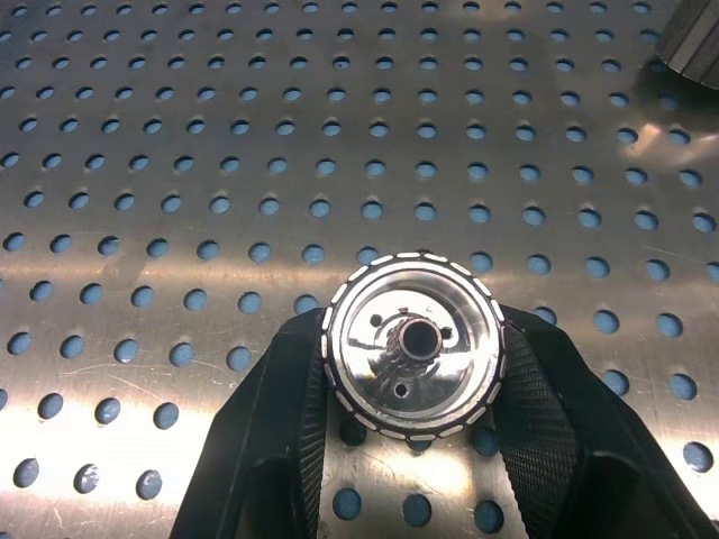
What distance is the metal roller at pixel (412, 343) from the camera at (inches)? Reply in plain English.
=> Maybe 3.3 inches.
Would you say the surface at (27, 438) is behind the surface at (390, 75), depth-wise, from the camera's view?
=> no
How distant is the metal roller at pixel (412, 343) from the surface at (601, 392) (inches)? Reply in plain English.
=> It comes to 1.3 inches.
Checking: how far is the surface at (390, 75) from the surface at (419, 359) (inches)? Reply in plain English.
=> Approximately 4.7 inches.
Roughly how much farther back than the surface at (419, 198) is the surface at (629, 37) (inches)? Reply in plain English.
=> Approximately 1.2 inches.
